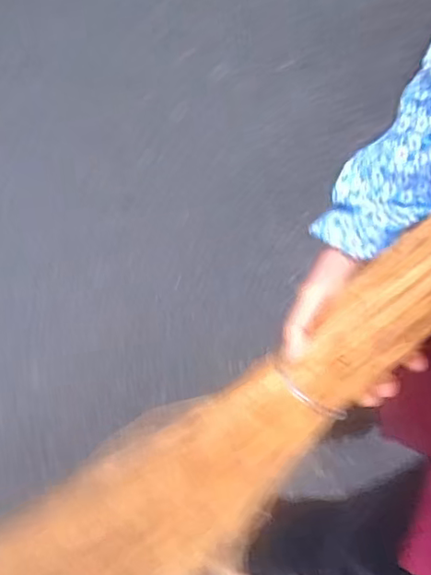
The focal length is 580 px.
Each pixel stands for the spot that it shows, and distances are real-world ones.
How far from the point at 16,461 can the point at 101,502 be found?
827 millimetres

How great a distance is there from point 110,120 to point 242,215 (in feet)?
1.47

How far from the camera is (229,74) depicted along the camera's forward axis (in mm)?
1646

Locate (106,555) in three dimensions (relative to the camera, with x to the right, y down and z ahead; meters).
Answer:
(-0.110, 0.273, 0.544)

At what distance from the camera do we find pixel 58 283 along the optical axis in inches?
56.46

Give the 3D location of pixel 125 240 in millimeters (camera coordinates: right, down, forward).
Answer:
(-232, -112, 1489)

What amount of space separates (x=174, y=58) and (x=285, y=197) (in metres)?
0.48

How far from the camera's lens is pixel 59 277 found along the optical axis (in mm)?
1439

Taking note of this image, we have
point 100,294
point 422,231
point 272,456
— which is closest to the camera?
point 422,231

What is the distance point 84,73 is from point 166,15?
0.862 feet

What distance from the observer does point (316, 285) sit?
0.48 metres

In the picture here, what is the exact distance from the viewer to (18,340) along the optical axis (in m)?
1.35

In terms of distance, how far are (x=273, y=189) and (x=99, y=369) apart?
2.041ft

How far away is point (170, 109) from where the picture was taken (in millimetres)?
1615

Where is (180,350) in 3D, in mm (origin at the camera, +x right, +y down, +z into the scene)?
(-88, 156, 1393)

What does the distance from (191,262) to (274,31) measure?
0.68 metres

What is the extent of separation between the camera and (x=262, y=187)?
1.53 meters

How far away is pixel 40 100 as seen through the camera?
5.464 ft

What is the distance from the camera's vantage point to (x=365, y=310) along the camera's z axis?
450 mm

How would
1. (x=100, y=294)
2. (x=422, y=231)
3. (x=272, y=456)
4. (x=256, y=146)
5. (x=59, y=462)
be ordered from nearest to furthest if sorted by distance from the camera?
(x=422, y=231) → (x=272, y=456) → (x=59, y=462) → (x=100, y=294) → (x=256, y=146)

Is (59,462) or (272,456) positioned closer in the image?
(272,456)

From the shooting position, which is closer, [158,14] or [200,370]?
[200,370]
